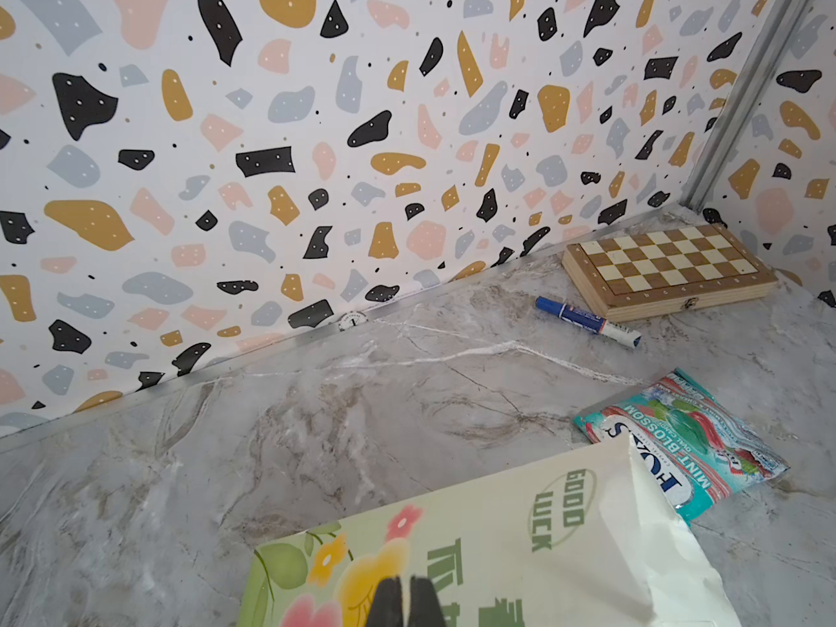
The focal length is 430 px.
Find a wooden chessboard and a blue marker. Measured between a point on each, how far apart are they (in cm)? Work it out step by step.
Wooden chessboard: at (654, 273), depth ≈ 56.7 cm
Blue marker: at (576, 316), depth ≈ 54.1 cm
Difference in the image plane ≈ 12.4 cm
Depth difference = 56.7 − 54.1 = 2.6 cm
Total distance = √(difference in the image plane² + depth difference²) = √(12.4² + 2.6²) = 12.7 cm
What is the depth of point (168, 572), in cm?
37.8
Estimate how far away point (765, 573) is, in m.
0.38
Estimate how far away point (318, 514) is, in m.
0.41
